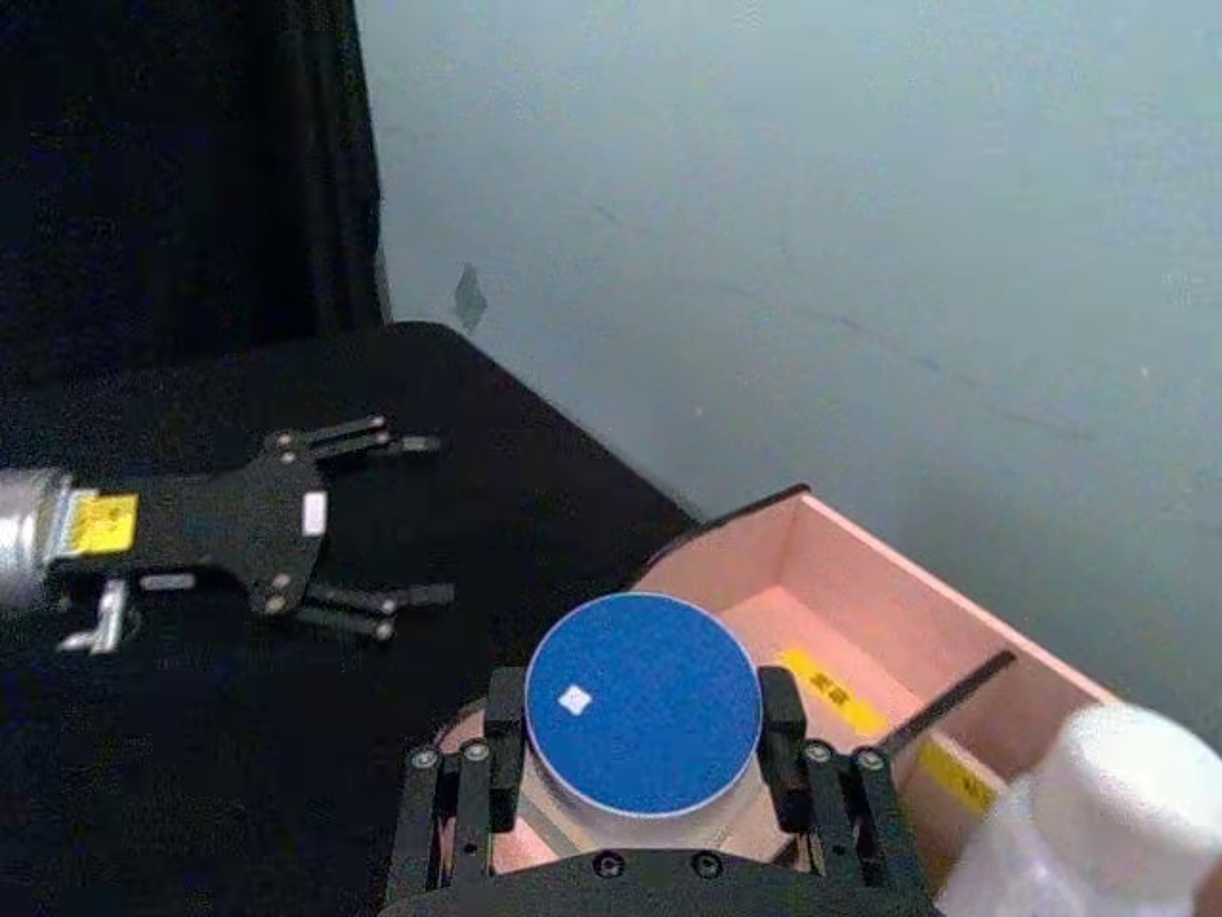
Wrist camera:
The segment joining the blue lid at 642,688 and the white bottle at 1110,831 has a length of 0.106 metres.
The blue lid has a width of 0.047 metres.
